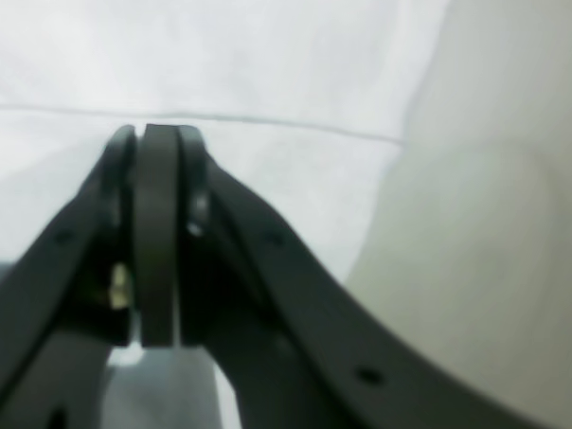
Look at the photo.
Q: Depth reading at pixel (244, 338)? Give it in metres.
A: 0.083 metres
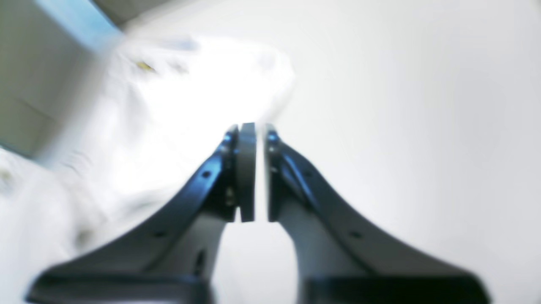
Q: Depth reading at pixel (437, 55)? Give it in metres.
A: 0.244 metres
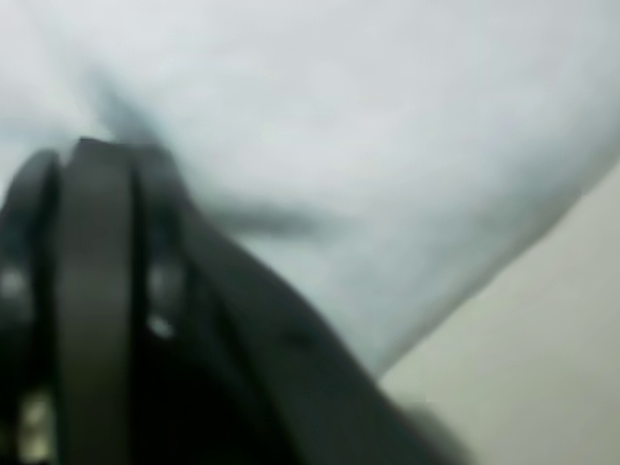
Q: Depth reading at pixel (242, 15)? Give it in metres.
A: 0.121 metres
